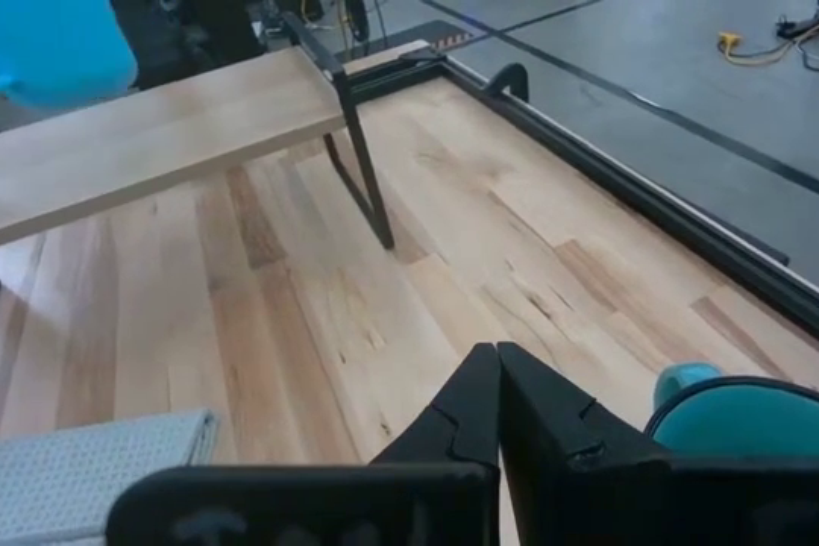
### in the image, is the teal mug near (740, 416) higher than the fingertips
No.

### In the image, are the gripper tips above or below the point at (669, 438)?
In the image, the gripper tips are above the point at (669, 438).

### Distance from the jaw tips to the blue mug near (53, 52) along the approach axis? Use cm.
24.4 centimeters or so.

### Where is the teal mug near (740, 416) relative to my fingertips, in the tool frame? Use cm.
In the tool frame, the offset from the fingertips to the teal mug near (740, 416) is 13.1 centimeters right, 9.0 centimeters down and 10.0 centimeters forward.

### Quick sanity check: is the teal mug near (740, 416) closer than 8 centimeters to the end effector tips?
no

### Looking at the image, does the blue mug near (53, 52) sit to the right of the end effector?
no

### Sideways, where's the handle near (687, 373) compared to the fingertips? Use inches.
4.7 inches right to line up with the handle near (687, 373).

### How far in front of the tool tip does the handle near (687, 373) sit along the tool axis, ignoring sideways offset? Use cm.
That'd be 13.0 centimeters.

